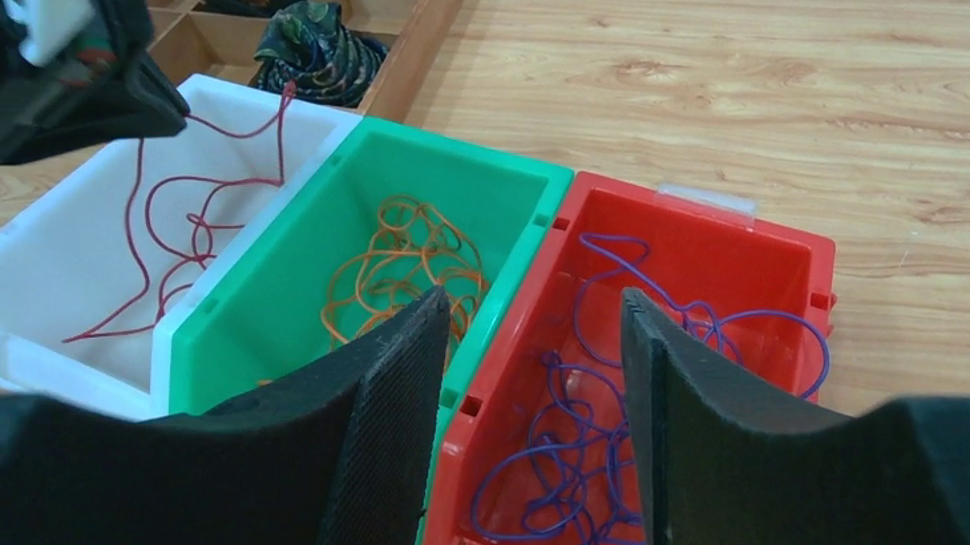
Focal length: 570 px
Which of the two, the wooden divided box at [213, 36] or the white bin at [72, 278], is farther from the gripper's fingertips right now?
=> the wooden divided box
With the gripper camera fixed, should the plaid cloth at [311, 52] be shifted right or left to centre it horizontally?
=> right
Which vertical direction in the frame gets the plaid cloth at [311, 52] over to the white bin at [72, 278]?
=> down
